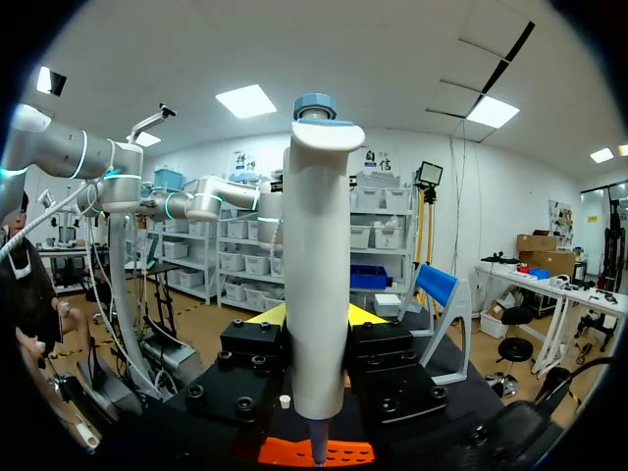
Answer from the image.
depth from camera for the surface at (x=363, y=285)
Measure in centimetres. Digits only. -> 206.4
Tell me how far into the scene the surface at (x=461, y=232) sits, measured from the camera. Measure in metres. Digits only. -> 2.397
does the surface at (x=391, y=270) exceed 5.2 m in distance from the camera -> no
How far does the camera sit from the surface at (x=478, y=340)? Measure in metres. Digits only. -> 1.514
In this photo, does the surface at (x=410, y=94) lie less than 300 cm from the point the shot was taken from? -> yes
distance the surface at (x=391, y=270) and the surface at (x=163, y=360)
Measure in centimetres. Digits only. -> 260.2
